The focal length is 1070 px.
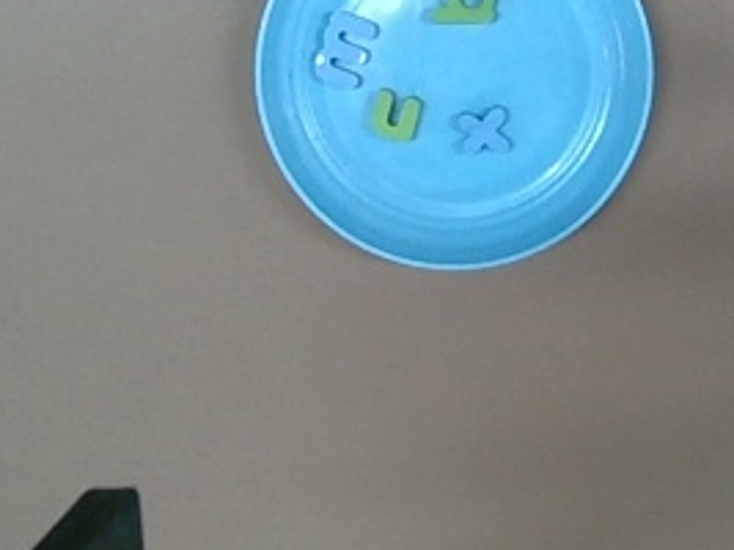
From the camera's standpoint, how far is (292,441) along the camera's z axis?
615mm

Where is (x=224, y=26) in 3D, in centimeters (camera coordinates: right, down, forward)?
(-7.3, -12.8, 55.3)

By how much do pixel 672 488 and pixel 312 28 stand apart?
326mm

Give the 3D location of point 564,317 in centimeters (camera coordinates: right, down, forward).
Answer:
(10.9, 2.3, 58.4)

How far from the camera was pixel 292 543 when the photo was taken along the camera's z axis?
633 mm

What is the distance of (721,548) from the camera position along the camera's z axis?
0.617m

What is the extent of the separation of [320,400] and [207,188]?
0.132 meters

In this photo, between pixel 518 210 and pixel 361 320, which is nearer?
pixel 518 210

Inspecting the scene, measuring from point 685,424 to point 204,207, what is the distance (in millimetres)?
292

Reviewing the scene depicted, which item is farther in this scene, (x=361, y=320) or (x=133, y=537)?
(x=361, y=320)

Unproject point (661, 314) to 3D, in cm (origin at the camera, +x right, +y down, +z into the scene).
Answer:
(16.2, 2.2, 58.0)

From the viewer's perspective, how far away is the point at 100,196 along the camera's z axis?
22.94 inches

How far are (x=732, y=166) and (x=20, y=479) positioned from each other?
0.426 meters

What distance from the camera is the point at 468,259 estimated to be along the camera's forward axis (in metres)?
0.554

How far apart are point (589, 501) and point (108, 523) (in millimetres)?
501

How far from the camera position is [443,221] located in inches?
22.06

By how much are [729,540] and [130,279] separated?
369mm

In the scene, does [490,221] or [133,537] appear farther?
[490,221]

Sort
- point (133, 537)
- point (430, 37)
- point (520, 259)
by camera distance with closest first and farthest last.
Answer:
point (133, 537)
point (430, 37)
point (520, 259)

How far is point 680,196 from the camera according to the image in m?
0.560

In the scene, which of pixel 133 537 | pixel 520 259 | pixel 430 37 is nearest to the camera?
pixel 133 537

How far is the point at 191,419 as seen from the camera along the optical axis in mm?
615

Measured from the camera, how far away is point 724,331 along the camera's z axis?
580mm
